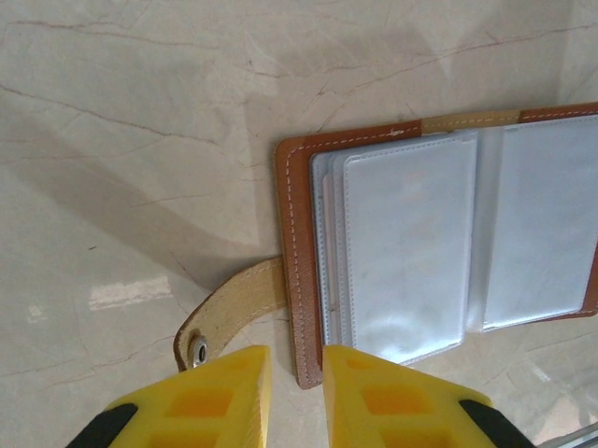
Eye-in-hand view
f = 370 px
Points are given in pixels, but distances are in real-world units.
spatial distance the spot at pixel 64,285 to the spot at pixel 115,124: 5.1 cm
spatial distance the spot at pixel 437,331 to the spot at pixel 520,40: 12.4 cm
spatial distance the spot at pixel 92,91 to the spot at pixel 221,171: 4.1 cm
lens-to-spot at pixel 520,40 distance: 14.3 cm
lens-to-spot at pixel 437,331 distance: 16.0 cm
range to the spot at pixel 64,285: 11.0 cm
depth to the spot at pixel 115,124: 10.2 cm
